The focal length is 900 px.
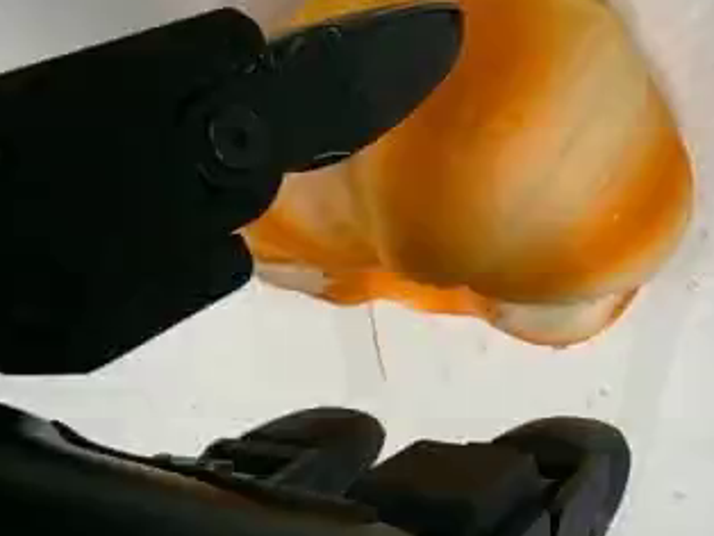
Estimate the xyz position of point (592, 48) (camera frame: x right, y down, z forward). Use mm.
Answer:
(42, -39, 160)

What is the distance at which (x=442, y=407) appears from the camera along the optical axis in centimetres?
28.9

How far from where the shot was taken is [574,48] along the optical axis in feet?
0.520

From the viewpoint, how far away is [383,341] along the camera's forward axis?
27.0cm

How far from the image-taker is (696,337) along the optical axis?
0.237m

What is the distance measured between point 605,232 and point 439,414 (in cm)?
13.5

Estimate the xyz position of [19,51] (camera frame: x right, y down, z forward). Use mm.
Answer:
(-74, -48, 212)

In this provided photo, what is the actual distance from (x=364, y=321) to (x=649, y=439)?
0.334 feet

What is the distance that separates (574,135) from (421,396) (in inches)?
5.60

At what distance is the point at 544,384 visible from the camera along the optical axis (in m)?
0.268

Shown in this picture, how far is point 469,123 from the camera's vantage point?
0.158 meters

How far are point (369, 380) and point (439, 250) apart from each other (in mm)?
125

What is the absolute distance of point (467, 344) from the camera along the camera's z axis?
26.2 cm

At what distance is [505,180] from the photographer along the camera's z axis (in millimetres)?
161

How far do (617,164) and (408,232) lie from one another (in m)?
0.042

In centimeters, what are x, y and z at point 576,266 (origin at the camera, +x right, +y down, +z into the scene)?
(4.3, 0.0, 17.3)

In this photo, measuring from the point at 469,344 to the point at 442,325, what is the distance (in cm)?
1.1

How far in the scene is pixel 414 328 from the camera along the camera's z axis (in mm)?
262
